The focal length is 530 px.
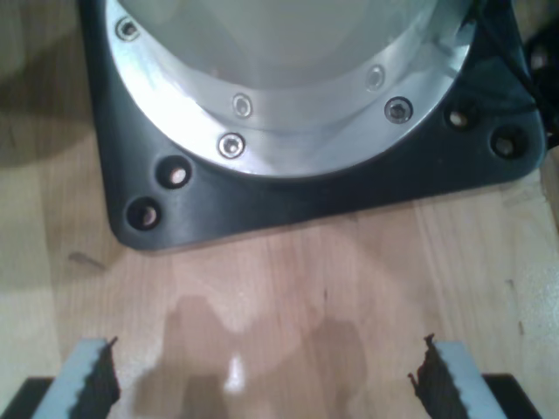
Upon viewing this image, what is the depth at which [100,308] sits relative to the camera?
0.181 m

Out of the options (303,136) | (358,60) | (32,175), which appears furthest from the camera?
(32,175)

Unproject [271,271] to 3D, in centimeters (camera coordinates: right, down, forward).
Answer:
(-0.3, 1.9, 17.8)

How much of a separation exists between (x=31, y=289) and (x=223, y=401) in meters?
0.076

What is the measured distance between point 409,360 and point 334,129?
0.077m

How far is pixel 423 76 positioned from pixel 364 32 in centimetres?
5.0

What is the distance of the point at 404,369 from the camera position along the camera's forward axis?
17.0 centimetres

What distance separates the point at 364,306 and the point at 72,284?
9.9 cm

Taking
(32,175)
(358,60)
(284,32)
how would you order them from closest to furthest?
(284,32) < (358,60) < (32,175)

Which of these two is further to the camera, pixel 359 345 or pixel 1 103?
pixel 1 103

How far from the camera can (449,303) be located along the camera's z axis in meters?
0.172

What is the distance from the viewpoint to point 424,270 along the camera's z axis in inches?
6.84

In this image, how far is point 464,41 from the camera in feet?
0.544

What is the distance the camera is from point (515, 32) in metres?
0.174

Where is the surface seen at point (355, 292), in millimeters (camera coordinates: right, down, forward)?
(24, 26, 175)

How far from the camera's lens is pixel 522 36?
7.13 inches

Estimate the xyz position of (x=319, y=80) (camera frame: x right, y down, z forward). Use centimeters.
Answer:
(1.0, -3.4, 13.8)

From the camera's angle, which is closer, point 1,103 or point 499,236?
point 499,236

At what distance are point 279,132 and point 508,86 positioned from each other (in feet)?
0.246

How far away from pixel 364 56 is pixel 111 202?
98mm

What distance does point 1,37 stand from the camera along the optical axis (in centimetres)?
19.9

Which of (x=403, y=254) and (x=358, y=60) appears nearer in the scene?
(x=358, y=60)

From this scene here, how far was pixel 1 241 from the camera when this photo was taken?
188mm
